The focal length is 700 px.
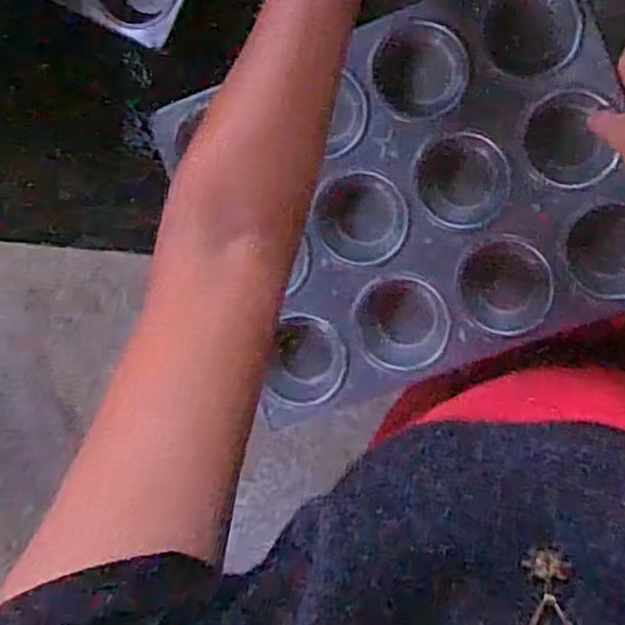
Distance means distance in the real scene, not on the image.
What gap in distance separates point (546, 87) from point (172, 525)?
0.363 metres

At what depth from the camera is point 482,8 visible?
46.4cm

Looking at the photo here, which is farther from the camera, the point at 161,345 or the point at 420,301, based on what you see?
the point at 420,301

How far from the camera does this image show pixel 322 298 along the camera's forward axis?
0.549 meters

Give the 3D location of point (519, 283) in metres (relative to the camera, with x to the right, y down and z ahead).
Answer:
(0.153, -0.022, 0.504)

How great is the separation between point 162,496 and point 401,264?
0.286 meters

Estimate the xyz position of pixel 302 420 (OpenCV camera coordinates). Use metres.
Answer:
(-0.003, 0.077, 0.562)

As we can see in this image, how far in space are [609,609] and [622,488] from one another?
0.166 ft

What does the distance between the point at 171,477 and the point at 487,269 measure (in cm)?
29.4

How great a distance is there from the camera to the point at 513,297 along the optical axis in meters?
0.507

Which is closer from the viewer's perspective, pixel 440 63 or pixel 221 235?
pixel 221 235

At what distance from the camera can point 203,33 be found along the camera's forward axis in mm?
591

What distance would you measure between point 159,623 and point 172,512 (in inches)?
1.94

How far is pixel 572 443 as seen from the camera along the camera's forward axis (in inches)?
11.51

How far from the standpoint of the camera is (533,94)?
1.542ft

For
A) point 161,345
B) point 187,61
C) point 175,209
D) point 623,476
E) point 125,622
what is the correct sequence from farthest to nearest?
1. point 187,61
2. point 175,209
3. point 161,345
4. point 623,476
5. point 125,622

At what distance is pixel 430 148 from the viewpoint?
504mm

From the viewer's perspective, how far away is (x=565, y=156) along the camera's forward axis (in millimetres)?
475

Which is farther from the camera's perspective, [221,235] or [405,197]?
[405,197]

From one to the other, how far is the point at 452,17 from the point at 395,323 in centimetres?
23.2

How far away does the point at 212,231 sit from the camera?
0.369 meters

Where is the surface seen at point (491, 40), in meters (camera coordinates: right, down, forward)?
(0.128, -0.195, 0.470)

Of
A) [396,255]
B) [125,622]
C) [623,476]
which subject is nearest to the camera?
[125,622]
